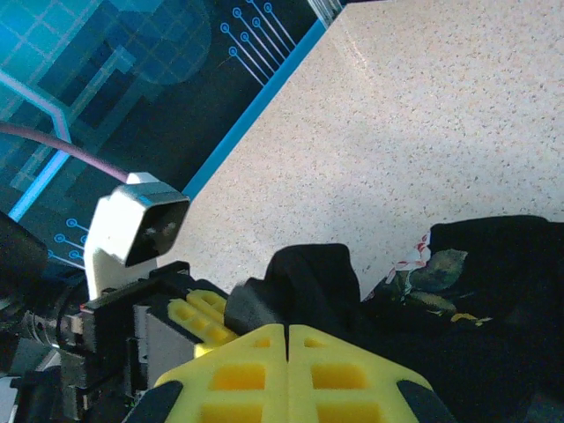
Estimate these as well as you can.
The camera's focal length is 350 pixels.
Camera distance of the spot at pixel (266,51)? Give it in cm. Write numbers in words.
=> Seventy centimetres.
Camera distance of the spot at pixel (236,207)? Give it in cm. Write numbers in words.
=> Fifty-six centimetres.
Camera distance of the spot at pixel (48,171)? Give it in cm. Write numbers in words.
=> Fifty-eight centimetres.
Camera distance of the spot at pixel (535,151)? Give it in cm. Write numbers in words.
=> Thirty-two centimetres.
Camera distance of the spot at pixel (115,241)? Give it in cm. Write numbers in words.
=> Nineteen centimetres.
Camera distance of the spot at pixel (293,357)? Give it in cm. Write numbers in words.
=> Seven centimetres.
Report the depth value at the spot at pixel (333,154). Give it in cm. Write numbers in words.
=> Forty-nine centimetres.
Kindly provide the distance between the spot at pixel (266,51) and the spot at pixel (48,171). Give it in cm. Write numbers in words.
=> Forty-six centimetres.
